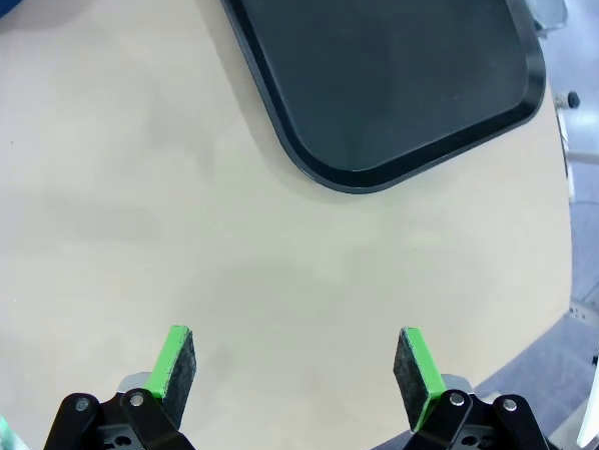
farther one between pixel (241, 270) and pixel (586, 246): pixel (586, 246)
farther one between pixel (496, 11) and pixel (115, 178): pixel (496, 11)
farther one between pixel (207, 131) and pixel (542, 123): pixel (542, 123)
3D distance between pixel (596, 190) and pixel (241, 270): 212 centimetres
